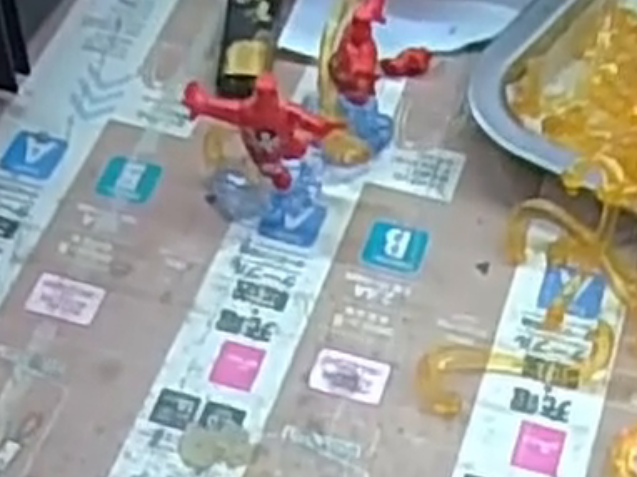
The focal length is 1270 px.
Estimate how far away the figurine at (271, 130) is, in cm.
41.6
